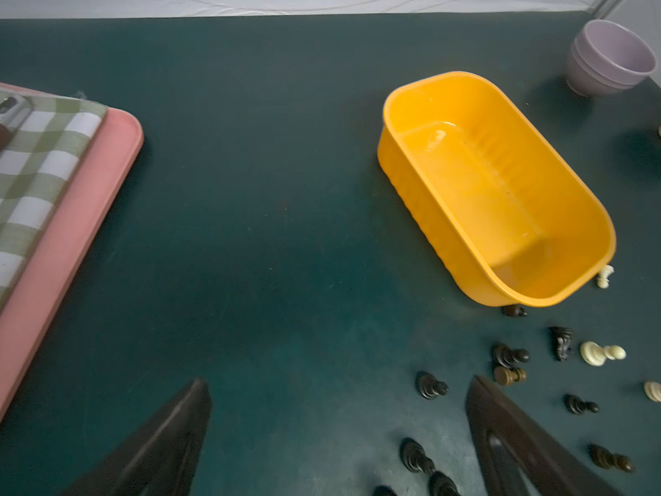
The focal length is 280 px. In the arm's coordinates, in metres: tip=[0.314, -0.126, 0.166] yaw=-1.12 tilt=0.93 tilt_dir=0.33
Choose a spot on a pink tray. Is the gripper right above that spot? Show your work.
Pink tray: at (63, 257)
Going straight down, the gripper lands at: (308, 390)
Error right in the image ≈ -0.209 m
Error up in the image ≈ 0.093 m
Image right, in the arm's axes = (cos(yaw), sin(yaw)) = (cos(-1.12), sin(-1.12)) = (0.436, -0.900)
Image up, in the arm's axes = (-sin(yaw), cos(yaw)) = (0.900, 0.436)
Move = error right × image right + error up × image up = -0.209 × (0.436, -0.900) + 0.093 × (0.900, 0.436) = (-0.007, 0.229) m
New position = tip + move = (0.314, -0.126) + (-0.007, 0.229) = (0.307, 0.103) m
Length of the move = √((-0.007)² + 0.229²) = 0.229 m
Lined up (within 0.02 m)? 0.229 ≥ 0.02, so no
